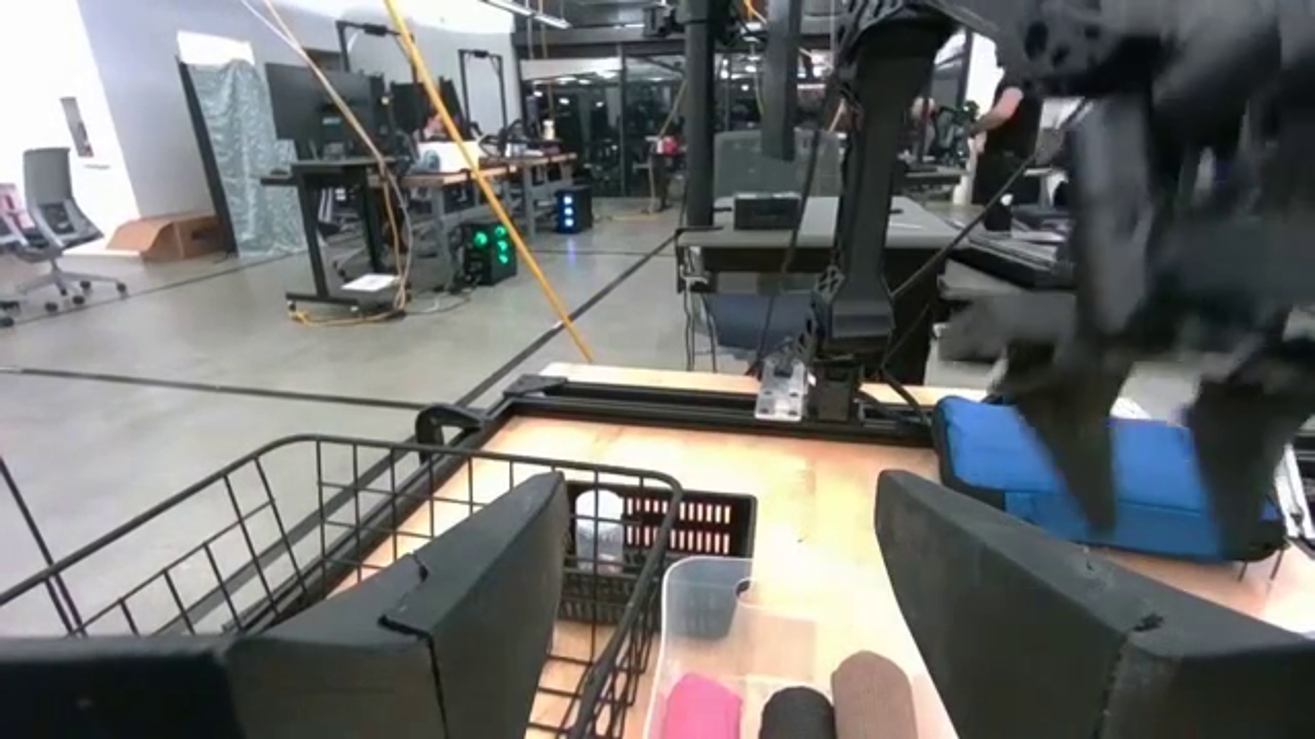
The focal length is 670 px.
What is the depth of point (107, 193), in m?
4.738
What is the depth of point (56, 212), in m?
4.140
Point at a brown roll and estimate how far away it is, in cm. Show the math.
Location: (870, 680)
Edges: (833, 694), (911, 694)
Span in pixels = 911 - 833 = 78 px
Actual span ~ 3.8 cm
Distance = focal length * actual span / span in pixels = 670 * 3.8 / 78 = 32.6 cm
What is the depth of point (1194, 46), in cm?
25.5
